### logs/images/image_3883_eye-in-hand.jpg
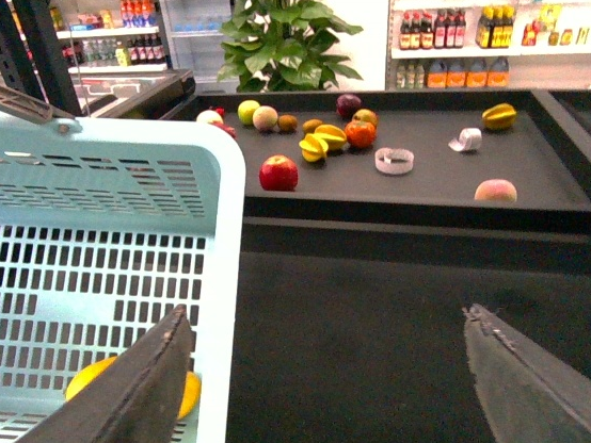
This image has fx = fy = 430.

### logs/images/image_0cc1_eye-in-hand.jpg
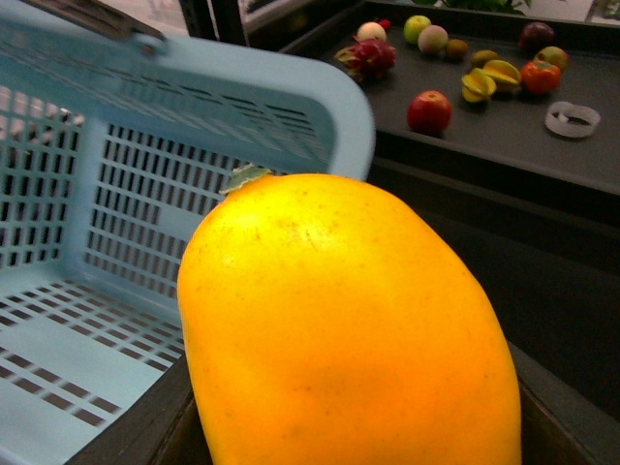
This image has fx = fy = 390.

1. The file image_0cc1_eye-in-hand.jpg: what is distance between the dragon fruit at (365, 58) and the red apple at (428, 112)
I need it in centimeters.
I get 29.2 cm.
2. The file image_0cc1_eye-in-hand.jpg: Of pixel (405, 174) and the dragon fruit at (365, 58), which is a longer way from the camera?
The more distant is the dragon fruit at (365, 58).
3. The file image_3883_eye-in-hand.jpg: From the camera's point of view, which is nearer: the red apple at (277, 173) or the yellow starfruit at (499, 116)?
Closer: the red apple
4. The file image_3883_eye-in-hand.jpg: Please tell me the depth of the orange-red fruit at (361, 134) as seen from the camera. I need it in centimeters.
124.3 cm, roughly.
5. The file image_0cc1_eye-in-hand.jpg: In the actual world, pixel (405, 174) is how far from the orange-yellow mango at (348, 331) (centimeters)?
My estimate is 68.1 cm.
